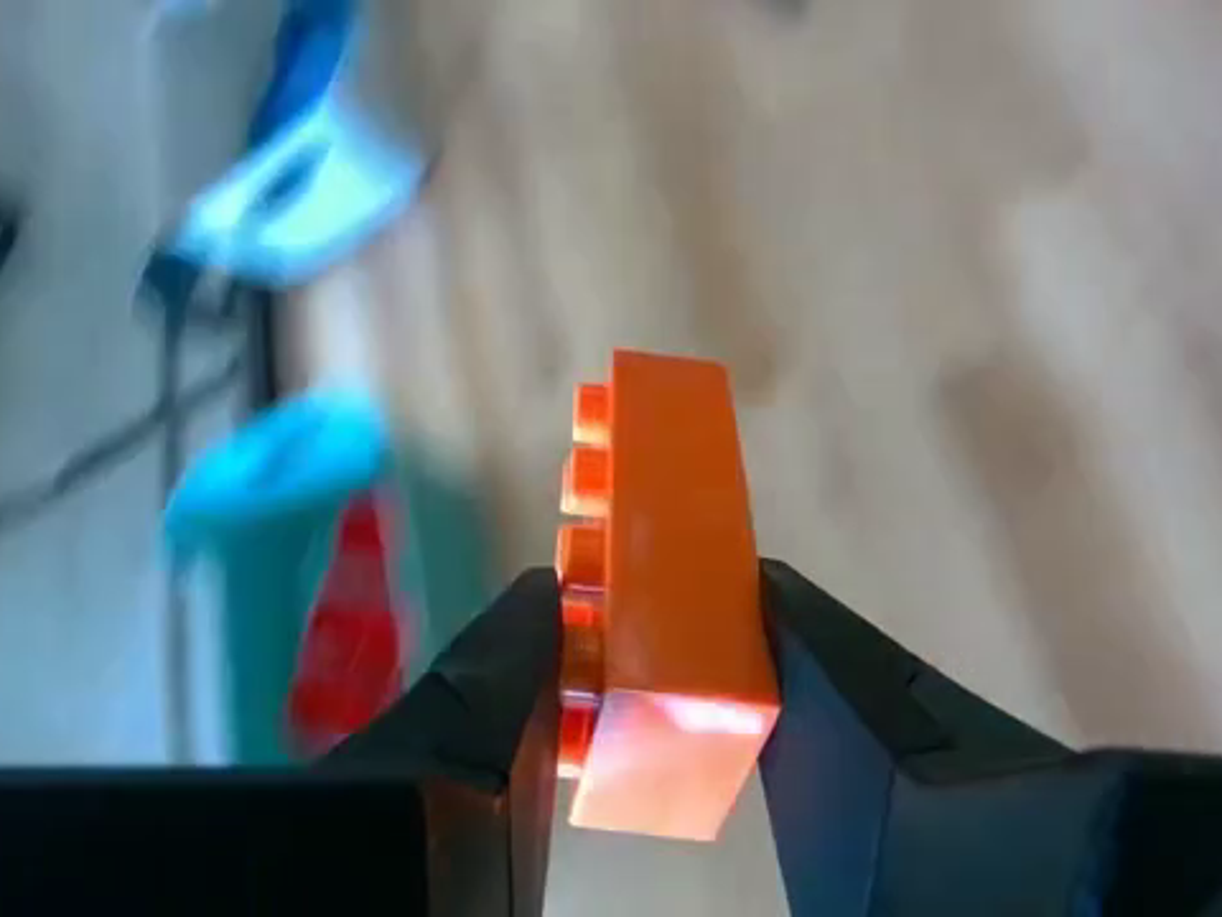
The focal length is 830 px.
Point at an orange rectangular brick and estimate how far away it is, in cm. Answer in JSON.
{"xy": [668, 574], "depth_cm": 10.0}
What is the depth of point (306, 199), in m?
0.433
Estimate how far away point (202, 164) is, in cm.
47.7
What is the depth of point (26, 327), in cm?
258.3
